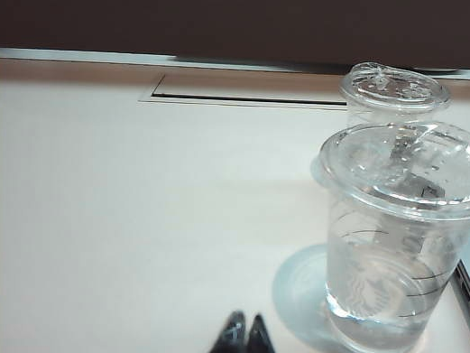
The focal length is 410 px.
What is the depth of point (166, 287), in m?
0.296
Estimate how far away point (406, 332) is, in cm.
24.2
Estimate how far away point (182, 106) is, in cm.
57.2
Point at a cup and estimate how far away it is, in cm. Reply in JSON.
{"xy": [411, 187], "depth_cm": 19.7}
